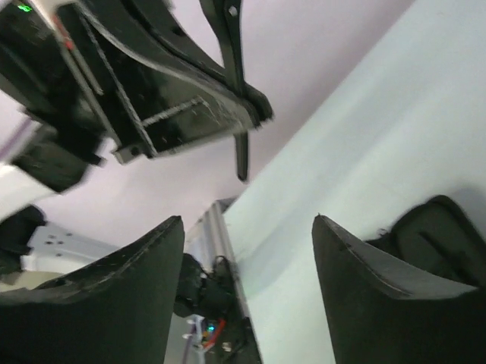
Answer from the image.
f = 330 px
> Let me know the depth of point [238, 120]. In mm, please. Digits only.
168
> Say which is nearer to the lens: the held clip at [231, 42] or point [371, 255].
point [371, 255]
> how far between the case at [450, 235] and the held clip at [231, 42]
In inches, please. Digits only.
12.7
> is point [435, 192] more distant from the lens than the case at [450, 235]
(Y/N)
Y
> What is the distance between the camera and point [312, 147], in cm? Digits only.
65.9
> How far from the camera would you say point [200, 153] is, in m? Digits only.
0.790
